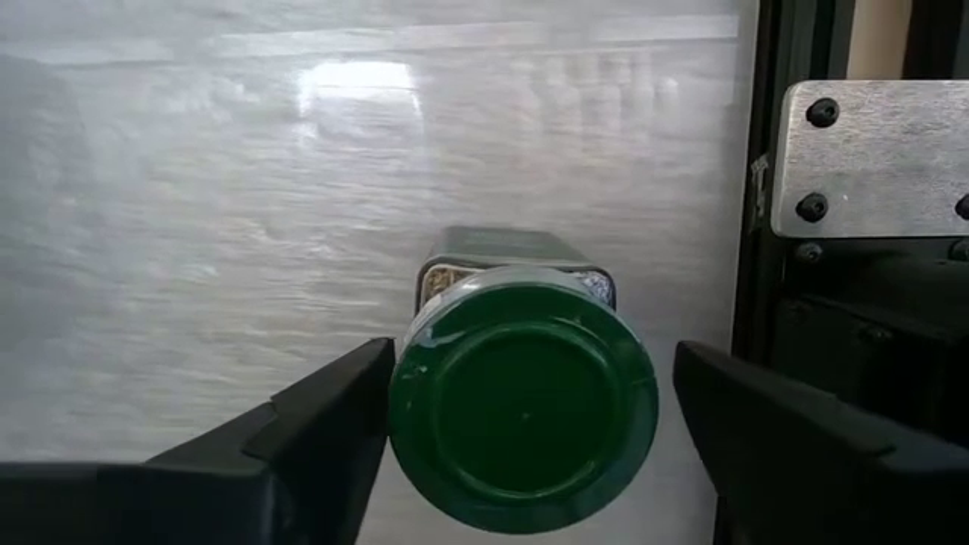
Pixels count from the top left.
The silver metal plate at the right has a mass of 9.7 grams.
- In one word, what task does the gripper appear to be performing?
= Grasping
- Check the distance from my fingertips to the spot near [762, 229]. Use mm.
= 115
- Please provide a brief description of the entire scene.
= Two black gripper fingers are positioned on either side of an object with a round green top, which stands in front of a smaller box-like item. The surface beneath them is pale grey and slightly reflective. On the right, a silver metal plate with dark screws is fixed near a black structure.
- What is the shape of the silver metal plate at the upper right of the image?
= Rectangular with rounded corners
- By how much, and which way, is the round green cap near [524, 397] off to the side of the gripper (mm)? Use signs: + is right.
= -5
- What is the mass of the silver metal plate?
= The silver metal plate has a mass of 9.7 grams.
